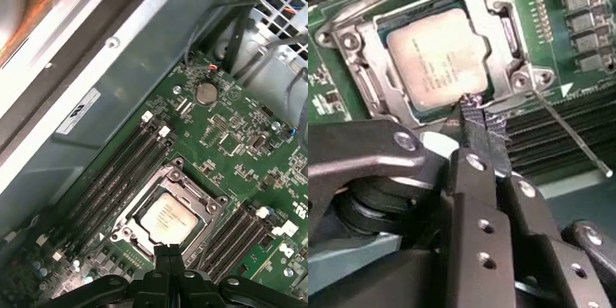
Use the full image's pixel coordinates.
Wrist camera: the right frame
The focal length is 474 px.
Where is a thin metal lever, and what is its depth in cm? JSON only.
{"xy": [583, 144], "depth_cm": 24.3}
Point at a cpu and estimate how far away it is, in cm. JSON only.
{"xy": [438, 66], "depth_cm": 22.4}
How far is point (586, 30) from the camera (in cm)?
22.1
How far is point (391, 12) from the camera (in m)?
0.213
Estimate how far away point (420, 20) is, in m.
0.213
